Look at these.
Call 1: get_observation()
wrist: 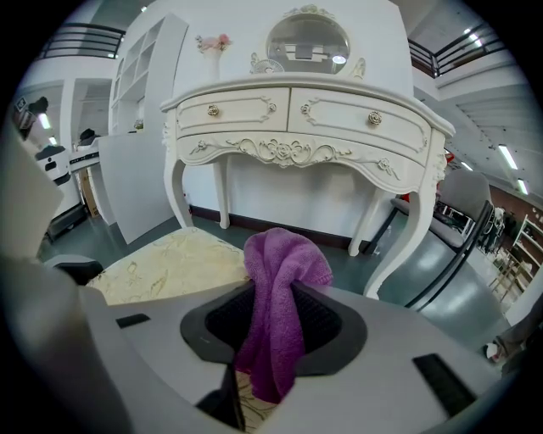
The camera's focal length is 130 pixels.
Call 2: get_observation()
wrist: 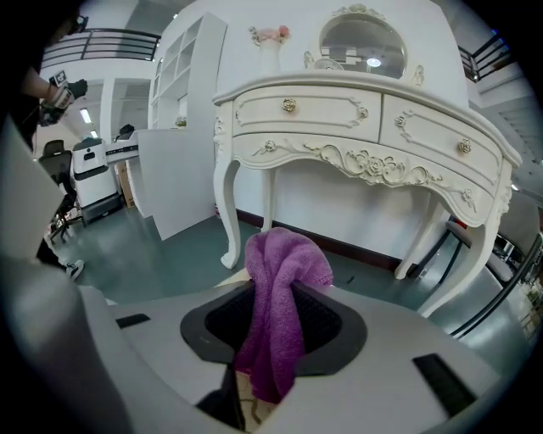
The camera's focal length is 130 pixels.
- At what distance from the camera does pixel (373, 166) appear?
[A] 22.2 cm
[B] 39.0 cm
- [A]
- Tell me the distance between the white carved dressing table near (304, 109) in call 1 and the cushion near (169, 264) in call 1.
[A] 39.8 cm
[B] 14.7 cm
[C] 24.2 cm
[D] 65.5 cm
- [A]
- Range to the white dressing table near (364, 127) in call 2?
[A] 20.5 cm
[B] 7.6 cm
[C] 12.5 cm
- [A]
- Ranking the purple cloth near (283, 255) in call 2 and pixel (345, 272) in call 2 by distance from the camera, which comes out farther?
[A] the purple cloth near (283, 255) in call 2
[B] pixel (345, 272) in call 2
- [B]
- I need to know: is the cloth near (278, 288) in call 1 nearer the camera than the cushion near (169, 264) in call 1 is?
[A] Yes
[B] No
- [A]
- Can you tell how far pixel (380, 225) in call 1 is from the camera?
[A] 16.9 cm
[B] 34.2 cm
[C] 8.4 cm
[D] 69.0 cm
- [D]
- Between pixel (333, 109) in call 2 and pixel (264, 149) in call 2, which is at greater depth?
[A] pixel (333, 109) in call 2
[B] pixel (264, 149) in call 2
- [B]
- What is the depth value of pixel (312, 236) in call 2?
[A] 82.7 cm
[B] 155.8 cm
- [A]
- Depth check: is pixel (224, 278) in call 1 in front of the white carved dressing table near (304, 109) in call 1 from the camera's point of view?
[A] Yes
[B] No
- [A]
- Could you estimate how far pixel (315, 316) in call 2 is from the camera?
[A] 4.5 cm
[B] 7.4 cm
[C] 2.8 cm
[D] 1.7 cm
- [B]
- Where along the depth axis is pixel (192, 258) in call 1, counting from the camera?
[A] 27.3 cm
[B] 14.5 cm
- [B]
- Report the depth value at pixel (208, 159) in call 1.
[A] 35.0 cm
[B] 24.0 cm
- [A]
